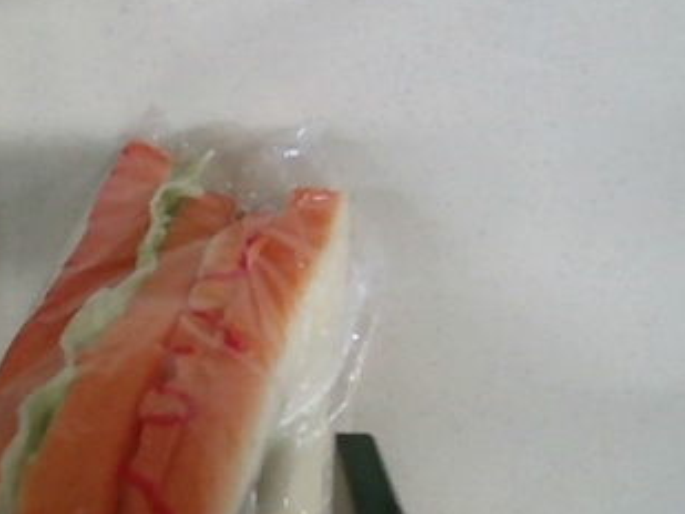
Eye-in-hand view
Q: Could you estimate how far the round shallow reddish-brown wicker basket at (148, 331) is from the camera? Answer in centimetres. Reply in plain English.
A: I can't spot any round shallow reddish-brown wicker basket.
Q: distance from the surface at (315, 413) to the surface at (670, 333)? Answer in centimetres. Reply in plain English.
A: 8.4 centimeters
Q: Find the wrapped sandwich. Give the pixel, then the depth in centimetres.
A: (160, 428), 12.3 centimeters
